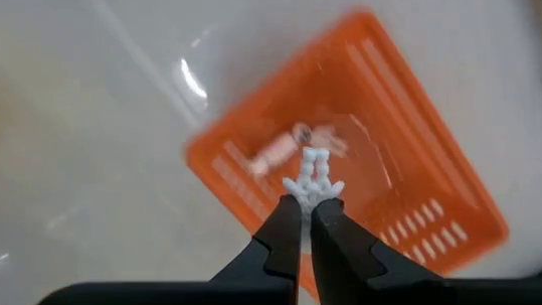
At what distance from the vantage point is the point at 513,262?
0.251m

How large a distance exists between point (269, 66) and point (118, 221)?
0.157 m

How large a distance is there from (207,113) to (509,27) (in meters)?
0.197

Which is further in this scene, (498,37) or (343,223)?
(498,37)

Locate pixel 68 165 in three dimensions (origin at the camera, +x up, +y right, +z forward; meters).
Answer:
(-0.009, -0.140, 0.229)

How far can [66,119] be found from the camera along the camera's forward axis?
0.719 ft

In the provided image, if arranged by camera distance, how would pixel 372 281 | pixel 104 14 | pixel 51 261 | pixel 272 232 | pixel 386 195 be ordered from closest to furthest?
1. pixel 372 281
2. pixel 272 232
3. pixel 104 14
4. pixel 386 195
5. pixel 51 261

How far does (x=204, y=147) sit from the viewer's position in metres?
0.173

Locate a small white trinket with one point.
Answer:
[311,176]

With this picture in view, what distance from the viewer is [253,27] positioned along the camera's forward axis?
0.200 m

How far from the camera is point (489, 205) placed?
172 millimetres

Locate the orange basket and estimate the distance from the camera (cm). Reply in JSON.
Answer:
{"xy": [403, 182], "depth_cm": 22.6}

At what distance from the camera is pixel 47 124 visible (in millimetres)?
220

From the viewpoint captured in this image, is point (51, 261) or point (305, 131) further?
point (51, 261)

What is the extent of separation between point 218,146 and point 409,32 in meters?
0.136

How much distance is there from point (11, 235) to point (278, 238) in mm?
264

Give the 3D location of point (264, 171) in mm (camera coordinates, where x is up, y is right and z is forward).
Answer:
(-12, -4, 208)

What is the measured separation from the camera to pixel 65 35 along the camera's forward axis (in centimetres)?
20.3

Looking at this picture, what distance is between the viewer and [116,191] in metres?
0.235
